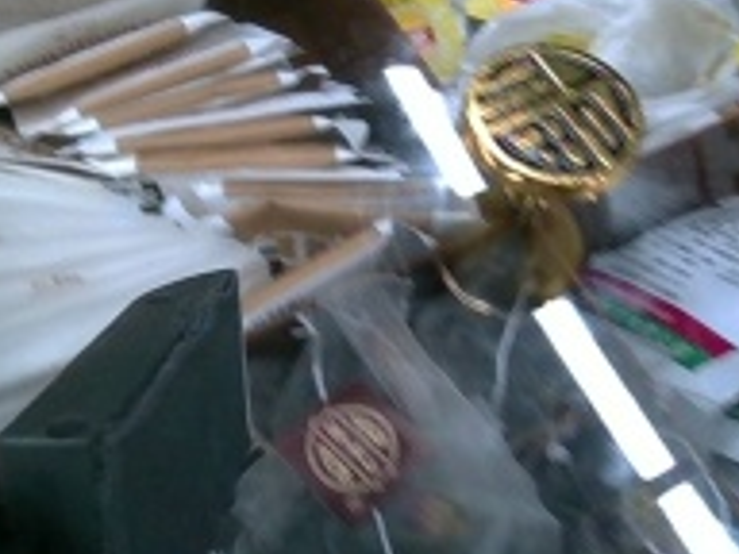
From the surface at (317, 502) to the surface at (698, 186) it is 133 mm.
A straight line from the surface at (252, 163) to the surface at (302, 240) would be 25 mm long.
From where the picture was taken, the surface at (433, 440) is about 144 mm away.
From where the picture was taken, the surface at (317, 502) is about 141 mm away.
In terms of distance to the camera, between the surface at (302, 240) and the surface at (51, 9) the larger belongs to the surface at (51, 9).
The depth of the surface at (698, 186) is 212 mm.
